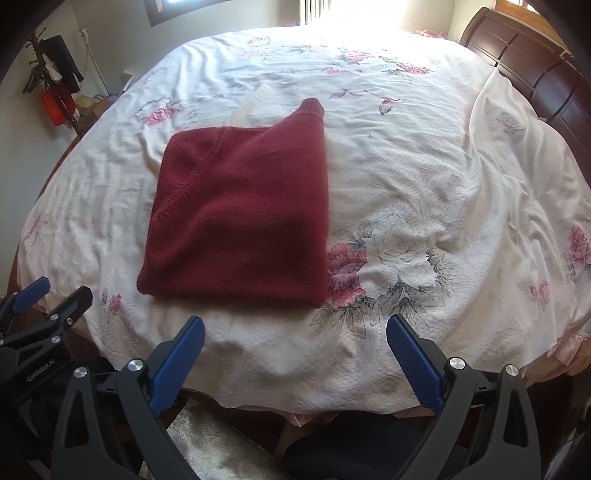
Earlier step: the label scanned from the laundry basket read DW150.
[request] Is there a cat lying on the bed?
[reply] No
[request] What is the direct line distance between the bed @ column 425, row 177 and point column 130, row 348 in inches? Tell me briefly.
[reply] Around 21.0 in.
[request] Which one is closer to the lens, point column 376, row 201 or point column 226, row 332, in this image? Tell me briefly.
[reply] Point column 226, row 332.
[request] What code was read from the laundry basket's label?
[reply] DW150
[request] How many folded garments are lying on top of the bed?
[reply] One
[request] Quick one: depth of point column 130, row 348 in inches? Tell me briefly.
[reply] Close to 9.3 in.
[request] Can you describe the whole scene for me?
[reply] A bed with a dark wooden headboard is covered by a white bedspread with pink flowers, and a folded dark red knitted garment lies on it. Black robot grippers with blue pads reach in from the bottom of the view. In the back left corner, some bags or other items hang from a stand near a pale wall.
